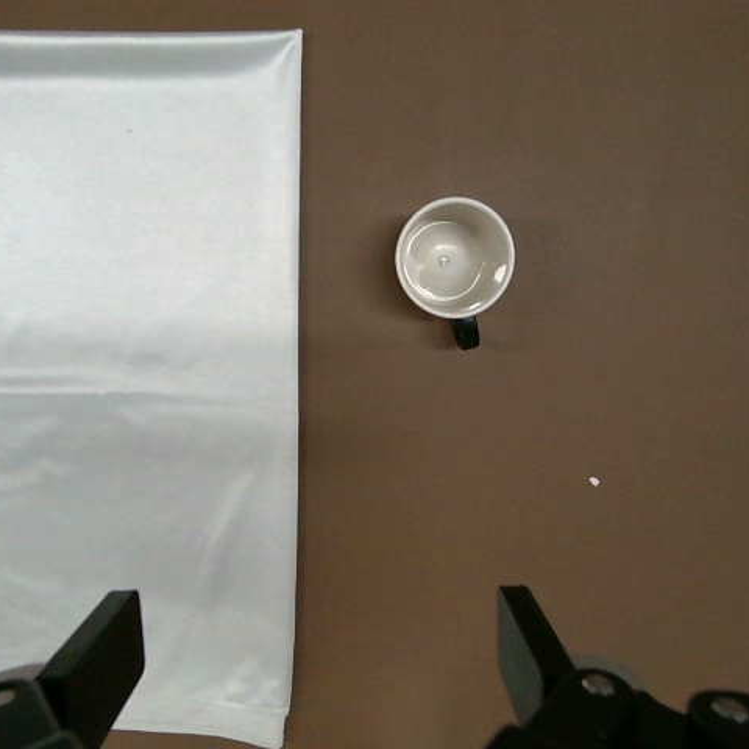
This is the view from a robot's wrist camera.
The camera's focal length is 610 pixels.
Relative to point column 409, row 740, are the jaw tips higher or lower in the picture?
higher
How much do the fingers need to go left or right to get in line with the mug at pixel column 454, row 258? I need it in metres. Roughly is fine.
0.10 to the right
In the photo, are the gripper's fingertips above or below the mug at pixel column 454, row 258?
below
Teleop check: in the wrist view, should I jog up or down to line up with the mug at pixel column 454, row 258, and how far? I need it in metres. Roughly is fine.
0.12 up
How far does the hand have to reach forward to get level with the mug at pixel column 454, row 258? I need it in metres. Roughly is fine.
0.41
